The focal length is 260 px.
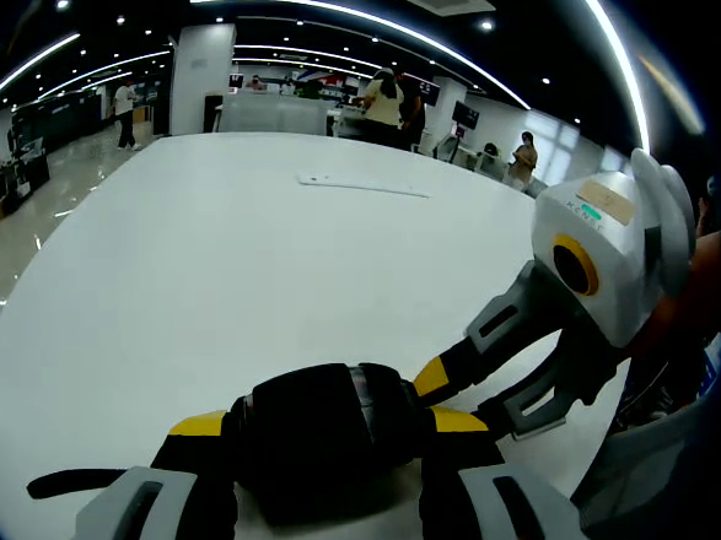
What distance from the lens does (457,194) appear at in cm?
64.8

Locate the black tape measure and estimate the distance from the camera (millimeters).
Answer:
(331, 466), 64 millimeters

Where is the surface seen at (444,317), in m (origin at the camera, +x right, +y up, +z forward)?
(0.084, -0.046, 0.250)

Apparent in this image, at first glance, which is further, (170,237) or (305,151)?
(305,151)

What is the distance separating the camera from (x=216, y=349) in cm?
16.3

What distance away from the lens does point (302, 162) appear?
549 mm

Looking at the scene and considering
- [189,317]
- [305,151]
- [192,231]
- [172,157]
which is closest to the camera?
[189,317]

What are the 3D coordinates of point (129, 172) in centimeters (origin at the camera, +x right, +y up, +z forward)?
(-50.9, 23.4, 38.4)

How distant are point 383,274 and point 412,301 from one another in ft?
0.14

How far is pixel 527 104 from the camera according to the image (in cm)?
450.4

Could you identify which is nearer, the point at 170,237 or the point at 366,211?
the point at 170,237

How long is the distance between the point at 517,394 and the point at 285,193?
1.300 feet

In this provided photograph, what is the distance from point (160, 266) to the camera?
0.682 feet

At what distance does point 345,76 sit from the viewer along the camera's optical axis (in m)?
5.35

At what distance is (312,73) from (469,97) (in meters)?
4.33

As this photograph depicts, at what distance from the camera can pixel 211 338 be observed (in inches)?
6.63

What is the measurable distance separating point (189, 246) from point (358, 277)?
0.19m

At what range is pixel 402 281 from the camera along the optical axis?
10.97 inches
